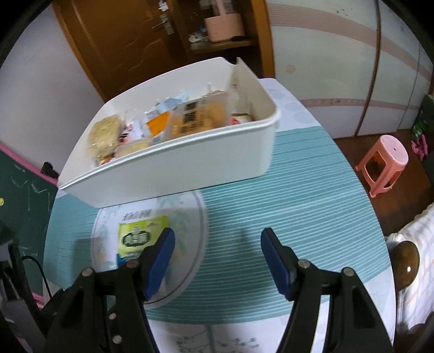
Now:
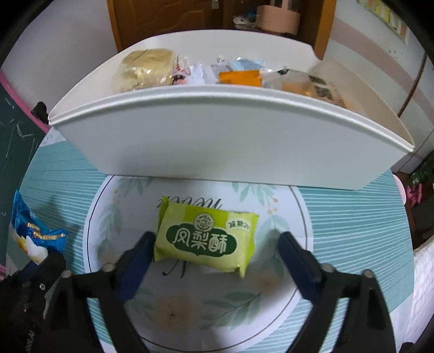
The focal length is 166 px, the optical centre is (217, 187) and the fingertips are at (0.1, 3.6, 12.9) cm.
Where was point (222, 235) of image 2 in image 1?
[144, 233]
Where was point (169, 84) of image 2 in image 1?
[116, 145]
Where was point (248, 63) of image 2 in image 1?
[171, 101]
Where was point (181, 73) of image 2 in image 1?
[125, 132]
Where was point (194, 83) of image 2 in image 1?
[133, 136]
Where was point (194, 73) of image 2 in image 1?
[134, 127]
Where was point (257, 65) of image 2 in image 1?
[177, 100]
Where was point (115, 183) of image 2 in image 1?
[103, 213]
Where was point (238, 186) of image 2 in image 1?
[161, 199]
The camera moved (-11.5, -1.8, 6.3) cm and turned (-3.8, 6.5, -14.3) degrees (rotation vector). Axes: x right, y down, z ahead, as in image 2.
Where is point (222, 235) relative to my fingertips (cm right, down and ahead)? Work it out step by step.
Same point in image 1: (144, 233)
Lens distortion: too large to triangulate
Depth ≈ 10.0 cm
Right of the camera = (x - centre x) * depth / focal length = (222 - 217) * 10.0 / 166 = 0.3 cm
Down from the camera = (y - centre y) * depth / focal length = (235 - 187) * 10.0 / 166 = 2.9 cm
Offset = (right, down, depth) - fingertips = (0.3, 2.9, 10.0) - (0.1, 3.6, 12.9) = (0.2, -0.7, -2.9) cm
Would the fingertips close on that exact spot? maybe
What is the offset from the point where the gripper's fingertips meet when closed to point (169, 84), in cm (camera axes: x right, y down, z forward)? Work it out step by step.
Same point in image 1: (116, 145)
Lens distortion: too large to triangulate
Depth ≈ 13.9 cm
Right of the camera ≈ -4.9 cm
Down from the camera ≈ -10.4 cm
Offset = (right, down, depth) - fingertips = (-4.9, -10.4, 13.9) - (0.1, 3.6, 12.9) = (-5.0, -14.0, 1.0) cm
Would the fingertips close on that exact spot? no
